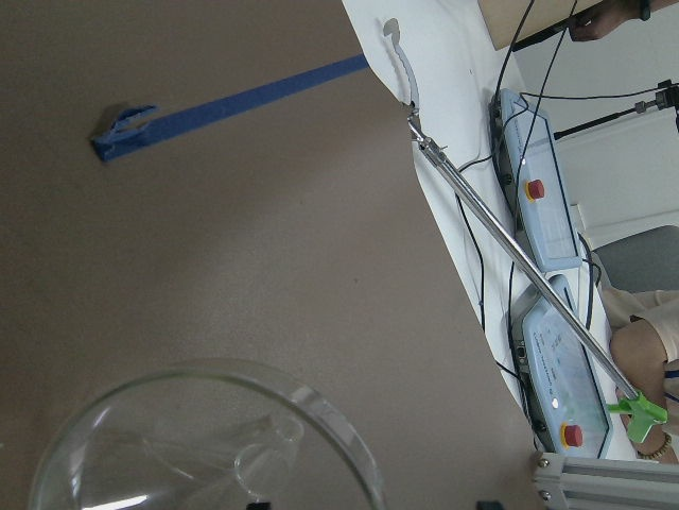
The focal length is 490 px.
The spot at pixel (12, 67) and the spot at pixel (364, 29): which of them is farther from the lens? The spot at pixel (364, 29).
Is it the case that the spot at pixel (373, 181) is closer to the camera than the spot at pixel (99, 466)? No.
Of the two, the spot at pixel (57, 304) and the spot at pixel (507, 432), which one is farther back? The spot at pixel (507, 432).
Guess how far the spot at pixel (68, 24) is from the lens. 19.9cm.
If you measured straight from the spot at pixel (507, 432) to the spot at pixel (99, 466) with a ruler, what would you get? 33.0cm.
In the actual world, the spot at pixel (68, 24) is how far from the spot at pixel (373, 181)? 19.5cm.
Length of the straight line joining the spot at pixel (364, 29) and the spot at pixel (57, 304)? 48.8cm.
